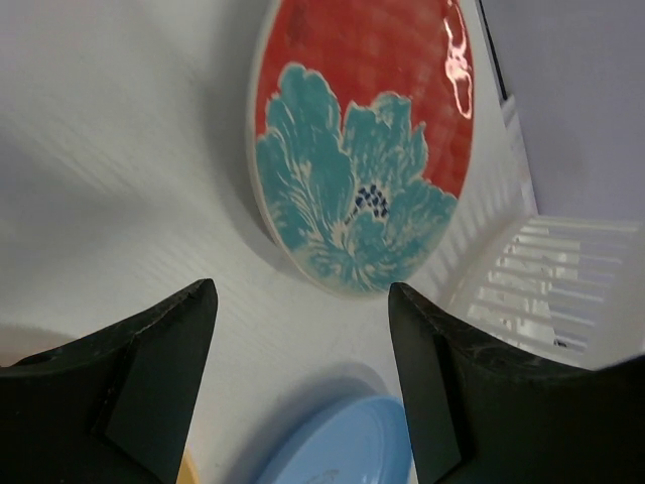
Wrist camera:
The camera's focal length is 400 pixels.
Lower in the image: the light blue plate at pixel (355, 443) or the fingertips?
The light blue plate at pixel (355, 443) is lower in the image.

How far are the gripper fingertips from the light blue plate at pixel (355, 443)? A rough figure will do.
9 in from the fingertips.

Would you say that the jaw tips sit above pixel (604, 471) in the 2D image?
Yes.

